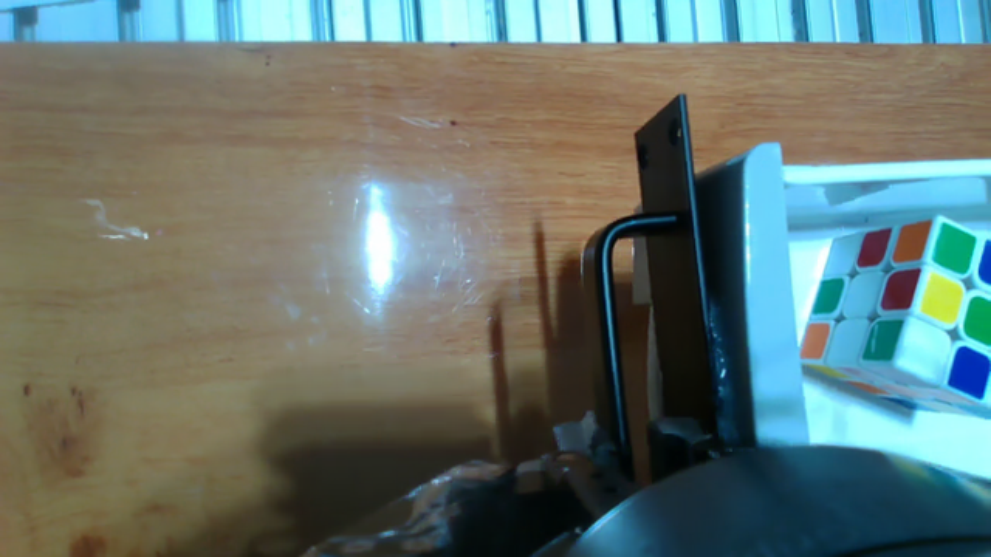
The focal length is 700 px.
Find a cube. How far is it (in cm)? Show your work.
Pixel: (923, 293)
Endpoints: (918, 317), (928, 266)
Apparent size = √((928 − 918)² + (317 − 266)²) = 52 px
Actual size ≈ 1.7 cm
Distance from the camera = focal length × actual size / apparent size = 700 × 1.7 / 52 = 22.9 cm
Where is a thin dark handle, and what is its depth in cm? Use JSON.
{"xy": [638, 225], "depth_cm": 19.0}
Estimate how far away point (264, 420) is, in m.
0.339
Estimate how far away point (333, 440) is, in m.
0.345
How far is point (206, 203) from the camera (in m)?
0.338
